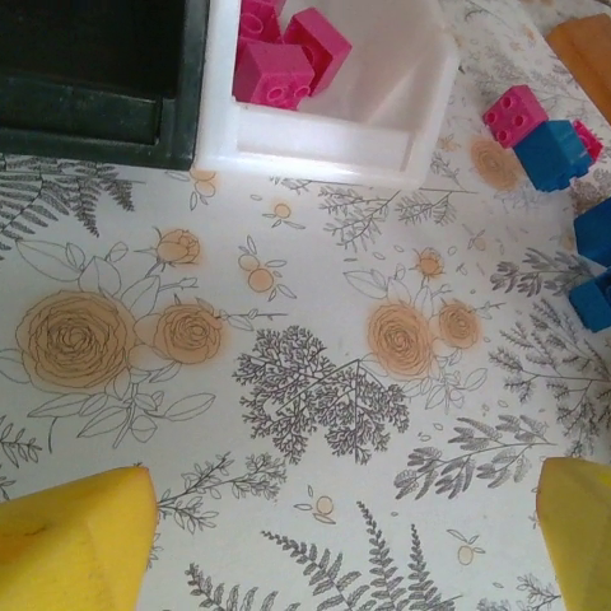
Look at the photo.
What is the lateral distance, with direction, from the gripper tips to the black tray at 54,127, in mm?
104 mm to the left

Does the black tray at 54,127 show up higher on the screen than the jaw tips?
Yes

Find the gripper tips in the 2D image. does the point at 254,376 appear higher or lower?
Higher

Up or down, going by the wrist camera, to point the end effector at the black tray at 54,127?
Up

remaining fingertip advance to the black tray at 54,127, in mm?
118 mm

